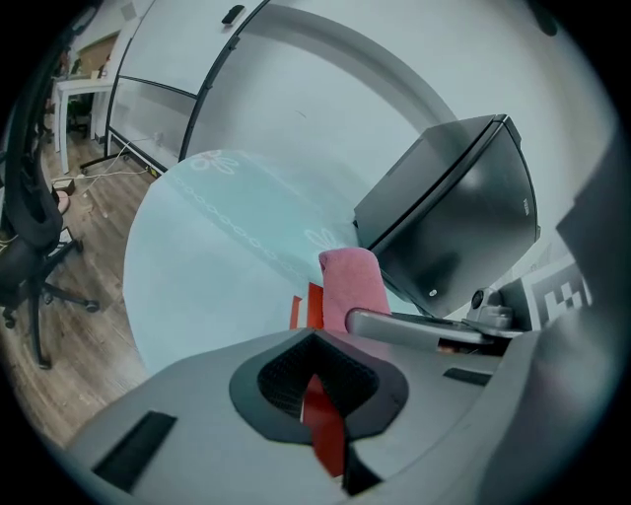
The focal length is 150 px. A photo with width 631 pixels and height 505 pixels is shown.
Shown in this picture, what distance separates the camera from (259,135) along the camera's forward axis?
66.4 cm

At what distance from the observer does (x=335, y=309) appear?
0.423 feet

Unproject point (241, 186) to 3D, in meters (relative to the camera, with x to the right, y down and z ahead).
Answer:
(-0.143, -0.129, 0.259)

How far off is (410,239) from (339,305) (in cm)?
23.5

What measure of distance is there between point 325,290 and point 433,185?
0.974 ft

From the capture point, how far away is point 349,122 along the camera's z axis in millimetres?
593

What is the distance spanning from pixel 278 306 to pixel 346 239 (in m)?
0.284

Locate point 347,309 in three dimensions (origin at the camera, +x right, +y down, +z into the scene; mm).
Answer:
(29, 50, 125)

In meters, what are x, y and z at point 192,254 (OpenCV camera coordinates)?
(-0.124, 0.002, 0.127)

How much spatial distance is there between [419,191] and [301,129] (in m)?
0.695

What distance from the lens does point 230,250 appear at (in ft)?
0.528

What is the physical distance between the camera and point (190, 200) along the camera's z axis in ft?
0.539

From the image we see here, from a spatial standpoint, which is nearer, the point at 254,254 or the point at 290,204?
the point at 254,254

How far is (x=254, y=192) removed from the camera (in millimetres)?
276

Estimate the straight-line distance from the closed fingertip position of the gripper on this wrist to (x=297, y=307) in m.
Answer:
0.064

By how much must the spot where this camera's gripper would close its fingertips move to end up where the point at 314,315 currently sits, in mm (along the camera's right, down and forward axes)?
(-8, 3, 19)

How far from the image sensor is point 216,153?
288 millimetres

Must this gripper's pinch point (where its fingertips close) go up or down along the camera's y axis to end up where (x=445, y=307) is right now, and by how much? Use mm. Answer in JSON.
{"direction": "down", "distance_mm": 112}

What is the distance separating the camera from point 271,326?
134mm

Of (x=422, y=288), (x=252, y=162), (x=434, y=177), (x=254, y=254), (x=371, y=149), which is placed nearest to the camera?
(x=254, y=254)

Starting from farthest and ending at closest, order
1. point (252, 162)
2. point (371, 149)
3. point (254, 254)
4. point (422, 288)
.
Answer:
point (371, 149) → point (252, 162) → point (422, 288) → point (254, 254)

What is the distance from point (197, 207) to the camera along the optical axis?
0.166 m

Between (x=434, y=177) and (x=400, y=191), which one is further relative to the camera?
(x=400, y=191)

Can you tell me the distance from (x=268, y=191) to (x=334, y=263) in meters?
0.257

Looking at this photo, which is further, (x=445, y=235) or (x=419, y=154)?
(x=419, y=154)

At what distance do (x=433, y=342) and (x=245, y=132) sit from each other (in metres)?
1.046

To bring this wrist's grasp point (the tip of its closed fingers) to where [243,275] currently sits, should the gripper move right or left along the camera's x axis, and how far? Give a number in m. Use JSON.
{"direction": "left", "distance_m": 0.085}
